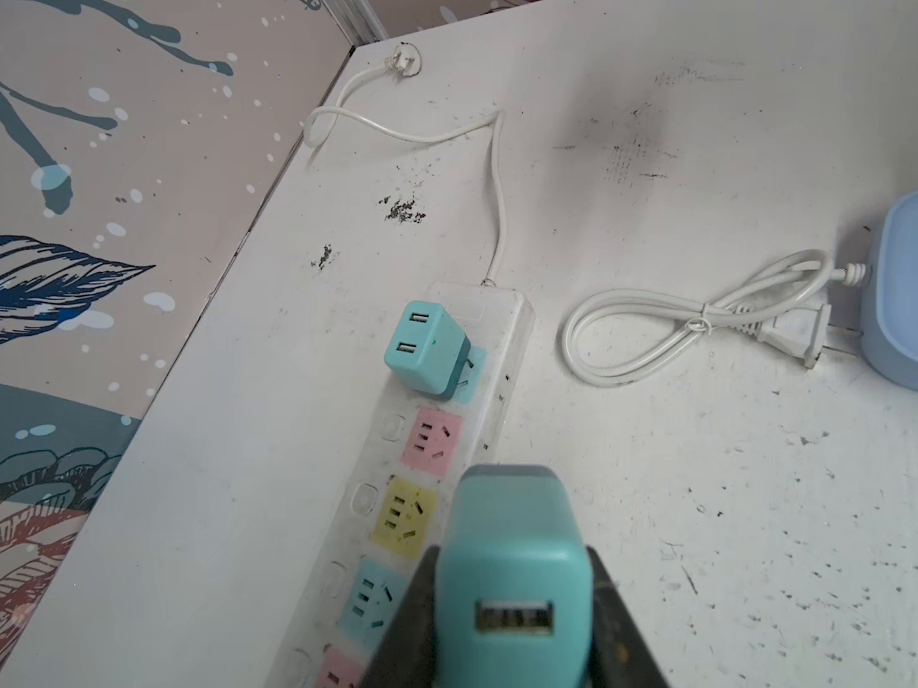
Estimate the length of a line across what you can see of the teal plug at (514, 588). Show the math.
Physical size ≈ 2.6 cm
Endpoints: (436, 588), (592, 588)
Size in pixels = 592 − 436 = 156 px
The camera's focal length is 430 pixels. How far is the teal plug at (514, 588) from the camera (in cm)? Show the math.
Distance from the camera = focal length × physical size ÷ size in pixels = 430 × 2.6 ÷ 156 = 7.2 cm
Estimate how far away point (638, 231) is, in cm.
30.5
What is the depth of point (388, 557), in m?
0.24
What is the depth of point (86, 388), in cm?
41.8
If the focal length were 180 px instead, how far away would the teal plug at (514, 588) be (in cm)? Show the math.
Distance from the camera = focal length × physical size ÷ size in pixels = 180 × 2.6 ÷ 156 = 3.0 cm
